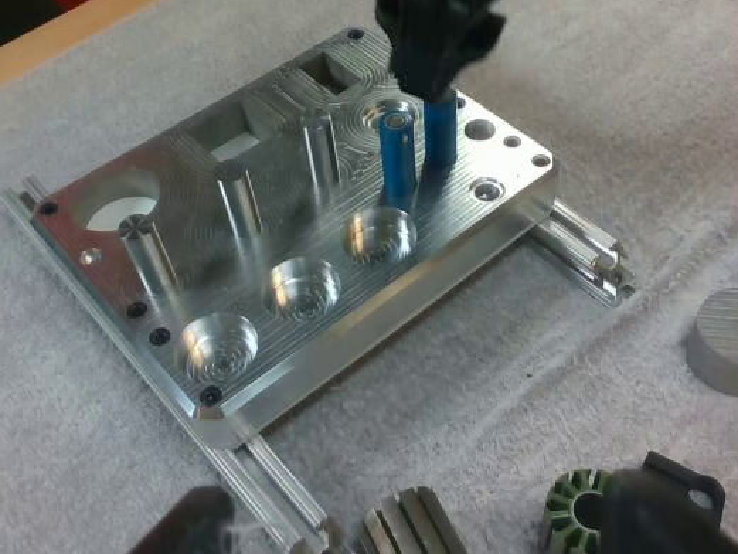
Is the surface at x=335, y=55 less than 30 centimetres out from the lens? no
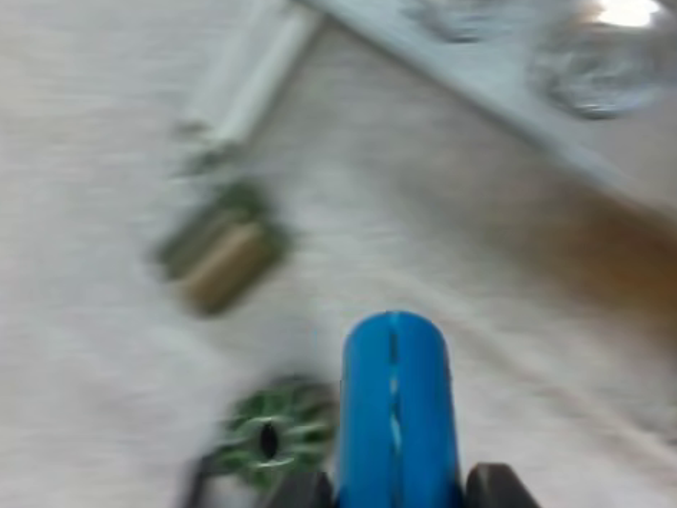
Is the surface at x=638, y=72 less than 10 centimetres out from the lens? no
